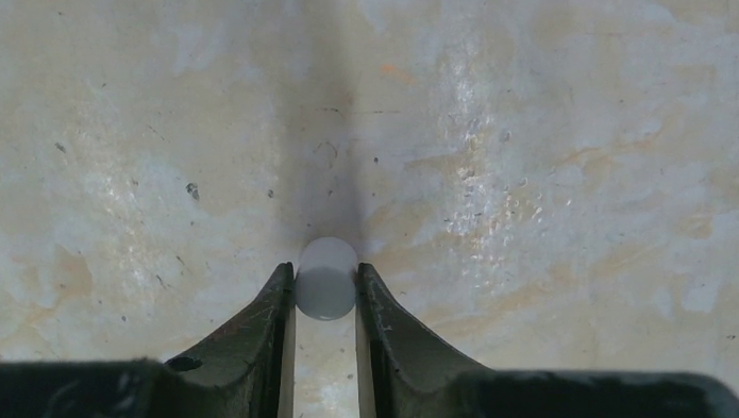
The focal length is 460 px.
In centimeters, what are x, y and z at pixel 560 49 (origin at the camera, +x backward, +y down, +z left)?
(-13.7, -4.7, -5.6)

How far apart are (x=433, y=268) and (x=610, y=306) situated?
6.6cm

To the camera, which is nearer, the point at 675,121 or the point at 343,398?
the point at 675,121

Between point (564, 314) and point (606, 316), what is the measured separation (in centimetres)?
1.6

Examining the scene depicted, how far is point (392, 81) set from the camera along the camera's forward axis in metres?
0.138

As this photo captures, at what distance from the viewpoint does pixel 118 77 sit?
13.5 cm

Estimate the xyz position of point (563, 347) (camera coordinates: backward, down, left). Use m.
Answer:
(-0.174, 0.051, -0.071)

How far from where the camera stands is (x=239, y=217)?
15.1 cm

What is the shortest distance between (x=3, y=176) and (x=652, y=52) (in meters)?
0.207

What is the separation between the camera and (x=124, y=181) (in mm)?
146

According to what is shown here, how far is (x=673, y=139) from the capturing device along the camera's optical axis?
0.148 metres

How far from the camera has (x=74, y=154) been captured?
5.60 inches

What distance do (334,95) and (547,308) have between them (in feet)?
0.347

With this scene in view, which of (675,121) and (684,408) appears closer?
(684,408)

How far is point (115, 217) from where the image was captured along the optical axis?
0.492 ft

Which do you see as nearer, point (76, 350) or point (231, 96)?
point (231, 96)

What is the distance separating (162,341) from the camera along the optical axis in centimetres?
16.8

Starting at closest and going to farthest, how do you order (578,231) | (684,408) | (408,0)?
(684,408), (408,0), (578,231)

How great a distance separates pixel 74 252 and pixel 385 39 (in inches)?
5.00

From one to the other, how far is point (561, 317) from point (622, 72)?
0.278 ft

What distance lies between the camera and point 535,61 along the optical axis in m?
0.138

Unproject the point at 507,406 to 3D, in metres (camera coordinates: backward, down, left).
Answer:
(-0.033, 0.014, -0.010)

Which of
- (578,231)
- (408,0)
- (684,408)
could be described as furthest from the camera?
(578,231)
